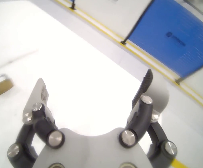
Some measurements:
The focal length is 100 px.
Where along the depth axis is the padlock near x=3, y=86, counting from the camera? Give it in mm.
224 mm
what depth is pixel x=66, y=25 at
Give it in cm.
158.6 cm
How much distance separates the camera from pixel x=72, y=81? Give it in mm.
346 mm
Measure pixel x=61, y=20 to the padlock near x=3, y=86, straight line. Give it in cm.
187.8 cm
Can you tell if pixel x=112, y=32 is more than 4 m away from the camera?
No
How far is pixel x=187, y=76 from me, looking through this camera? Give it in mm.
2011 mm
